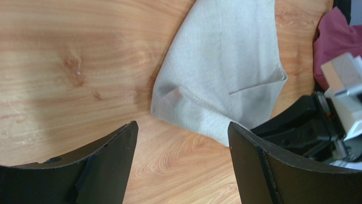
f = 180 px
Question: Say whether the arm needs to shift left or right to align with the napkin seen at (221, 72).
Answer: Right, as far as I can tell.

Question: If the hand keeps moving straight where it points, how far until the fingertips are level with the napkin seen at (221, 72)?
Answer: Still 12.7 cm.

